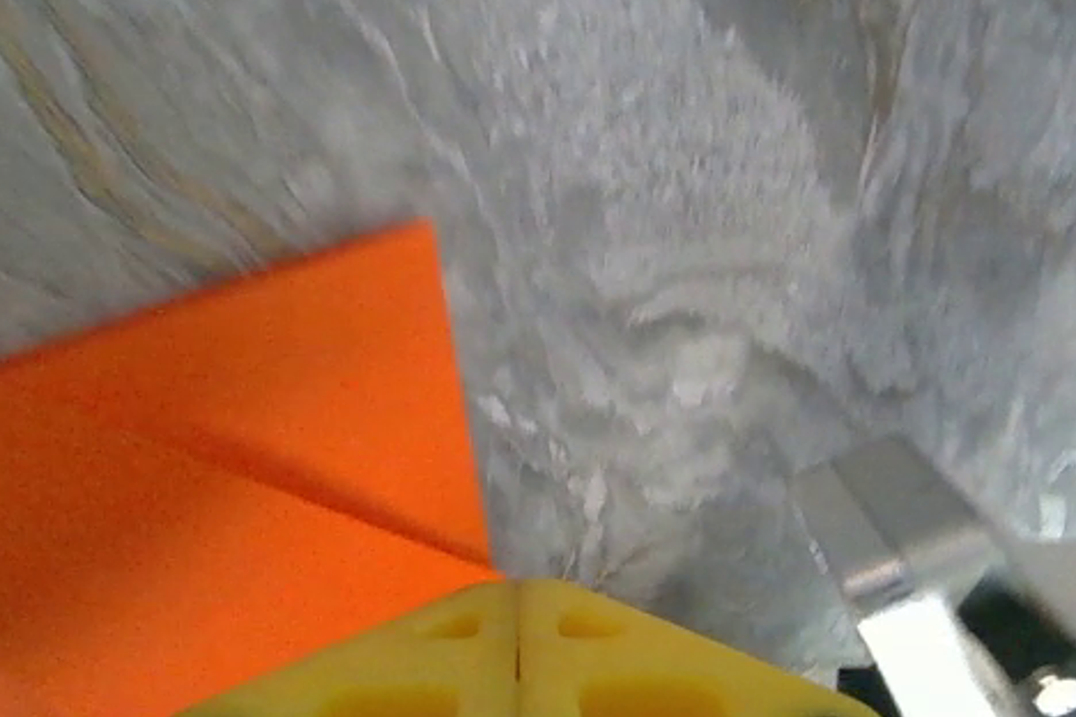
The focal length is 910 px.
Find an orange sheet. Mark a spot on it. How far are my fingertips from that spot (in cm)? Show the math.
Where the fingertips would meet: at (511, 630), depth ≈ 9.3 cm
Orange sheet: at (136, 577), depth ≈ 11.0 cm
Ahead = object depth - fingertip depth = 11.0 - 9.3 = 1.7 cm
Right of the fingertips ≈ -4.6 cm
Down from the fingertips ≈ 0.0 cm
Distance = √(ahead² + right² + down²) = √(1.7² + (-4.6)² + 0.0²) = 4.9 cm
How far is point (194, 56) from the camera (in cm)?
10.8
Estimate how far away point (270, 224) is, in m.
0.117
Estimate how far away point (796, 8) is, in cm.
18.4
